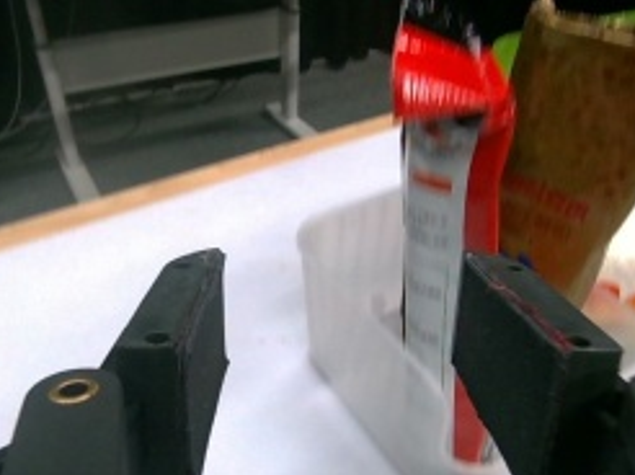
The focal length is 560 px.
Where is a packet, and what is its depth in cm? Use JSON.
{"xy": [453, 94], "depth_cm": 15.6}
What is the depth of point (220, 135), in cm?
194.2
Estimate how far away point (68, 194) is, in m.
1.655
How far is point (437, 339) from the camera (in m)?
0.213
